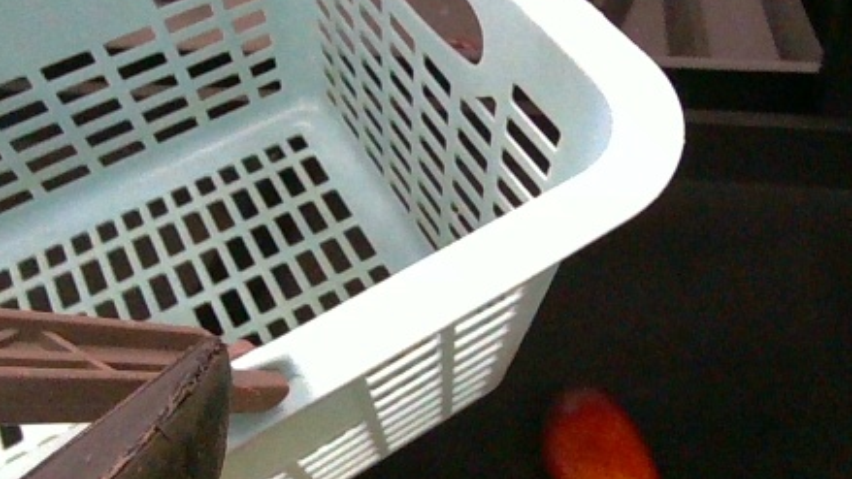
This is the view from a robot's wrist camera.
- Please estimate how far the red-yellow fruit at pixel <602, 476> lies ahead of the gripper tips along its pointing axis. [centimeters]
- 24.3 centimeters
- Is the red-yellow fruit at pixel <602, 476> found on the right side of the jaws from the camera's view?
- yes
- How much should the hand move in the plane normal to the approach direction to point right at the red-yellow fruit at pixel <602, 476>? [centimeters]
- 6.3 centimeters to the right and 30.9 centimeters down
